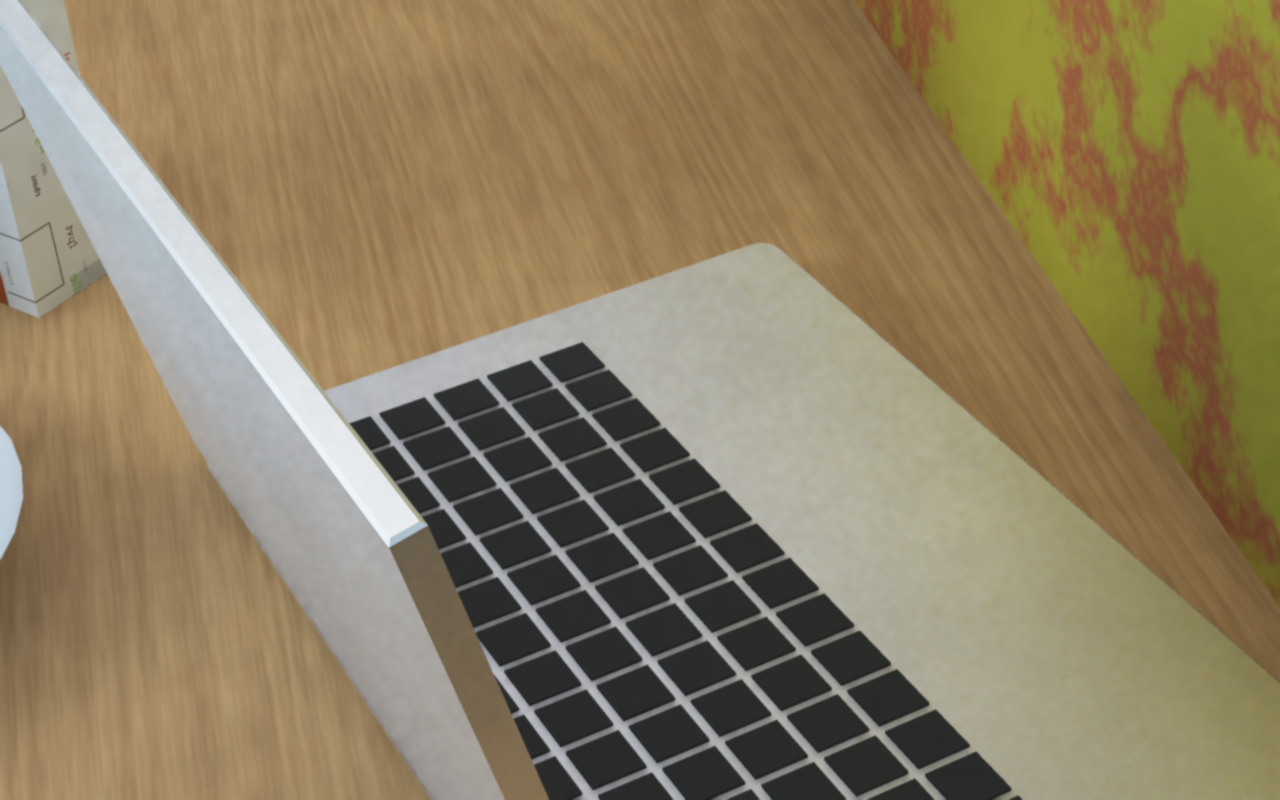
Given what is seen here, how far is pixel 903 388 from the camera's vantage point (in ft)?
2.583

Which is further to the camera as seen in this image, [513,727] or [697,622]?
[697,622]

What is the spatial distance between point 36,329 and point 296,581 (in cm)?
21.8

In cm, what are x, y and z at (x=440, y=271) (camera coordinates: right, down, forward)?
(-7.1, -4.6, 88.5)

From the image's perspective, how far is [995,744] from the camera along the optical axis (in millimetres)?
654

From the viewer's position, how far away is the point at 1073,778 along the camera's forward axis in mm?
642

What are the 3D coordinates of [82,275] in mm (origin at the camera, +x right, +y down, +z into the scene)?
(-199, -44, 886)

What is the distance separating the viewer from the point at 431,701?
20.51 inches

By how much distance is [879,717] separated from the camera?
0.664 meters

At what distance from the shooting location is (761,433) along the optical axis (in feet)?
2.535

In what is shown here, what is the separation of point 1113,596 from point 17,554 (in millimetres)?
332

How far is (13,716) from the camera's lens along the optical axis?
706 mm

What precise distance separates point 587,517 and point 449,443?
0.060m

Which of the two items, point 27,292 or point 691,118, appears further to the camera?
point 691,118

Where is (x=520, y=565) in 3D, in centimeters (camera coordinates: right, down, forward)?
(-3.5, 4.8, 72.7)

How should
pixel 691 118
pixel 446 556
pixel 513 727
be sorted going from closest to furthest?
pixel 513 727
pixel 446 556
pixel 691 118

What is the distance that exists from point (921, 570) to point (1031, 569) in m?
0.031

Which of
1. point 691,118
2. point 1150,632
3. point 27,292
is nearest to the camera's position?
point 1150,632

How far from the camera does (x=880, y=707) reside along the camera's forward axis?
2.187ft

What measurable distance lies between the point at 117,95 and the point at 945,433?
0.413m

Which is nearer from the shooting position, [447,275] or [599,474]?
[599,474]

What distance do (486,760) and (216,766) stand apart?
0.729ft

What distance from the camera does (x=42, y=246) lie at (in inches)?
34.10
